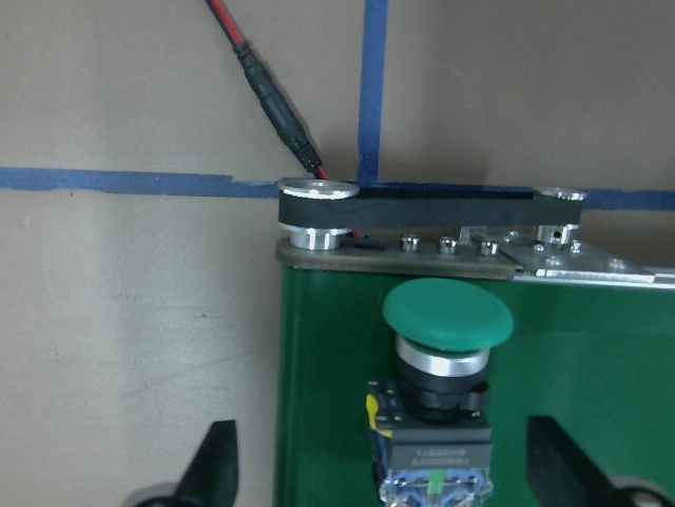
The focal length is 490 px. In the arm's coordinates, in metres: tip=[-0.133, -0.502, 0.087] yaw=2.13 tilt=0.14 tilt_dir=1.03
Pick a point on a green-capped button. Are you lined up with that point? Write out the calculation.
Green-capped button: pixel (444, 314)
Going straight down, the gripper lands at: (378, 431)
Gap right in the picture: about 0.021 m
Gap up in the picture: about 0.039 m
Picture right, in the arm's axes = (cos(yaw), sin(yaw)) = (cos(2.13), sin(2.13)) = (-0.531, 0.848)
Picture up, in the arm's axes = (-sin(yaw), cos(yaw)) = (-0.848, -0.531)
Move = gap right * picture right + gap up * picture up = 0.021 * (-0.531, 0.848) + 0.039 * (-0.848, -0.531) = (-0.044, -0.003) m
Target = tip + move = (-0.133, -0.502) + (-0.044, -0.003) = (-0.177, -0.505) m
Distance to move = sqrt((-0.044)^2 + (-0.003)^2) = 0.044 m
Lined up (within 0.02 m)? 0.044 >= 0.02, so no
